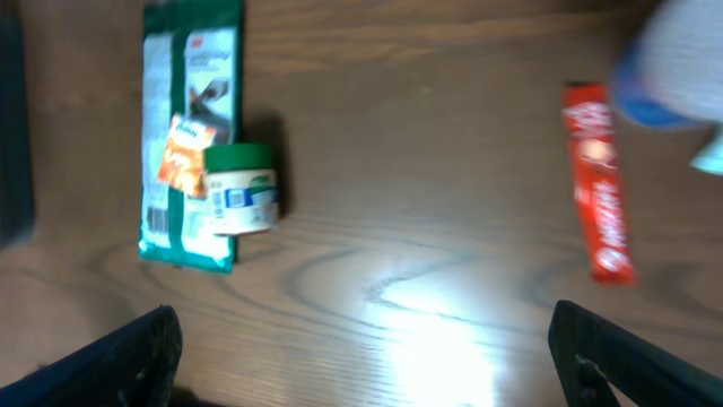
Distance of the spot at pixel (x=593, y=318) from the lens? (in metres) Roughly 0.081 metres from the viewpoint.
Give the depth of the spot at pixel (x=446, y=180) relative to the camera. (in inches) I'd estimate 12.9 inches.
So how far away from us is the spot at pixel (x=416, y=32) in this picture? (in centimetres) Roughly 32.5 centimetres.
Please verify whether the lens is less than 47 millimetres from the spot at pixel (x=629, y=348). No.
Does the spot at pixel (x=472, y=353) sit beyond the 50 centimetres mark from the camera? No.
